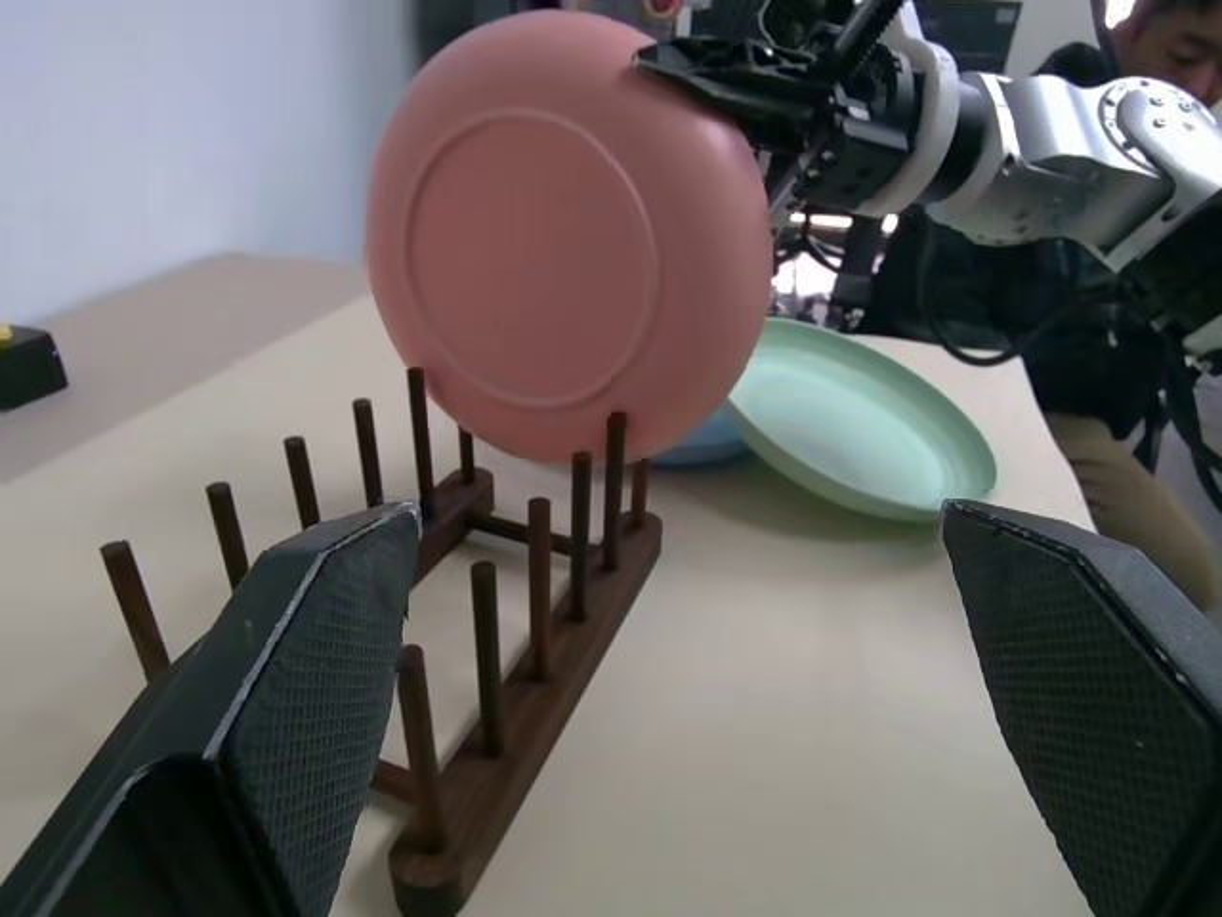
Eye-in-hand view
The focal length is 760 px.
Do you know how wide the pink plate at (569, 239) is?
[A] 18 centimetres
[B] 38 centimetres
[C] 8 centimetres
[A]
In terms of distance to the camera, which is greater: the pink plate at (569, 239) or the pale mint green round plate at (846, 421)?
[A] the pink plate
[B] the pale mint green round plate
[B]
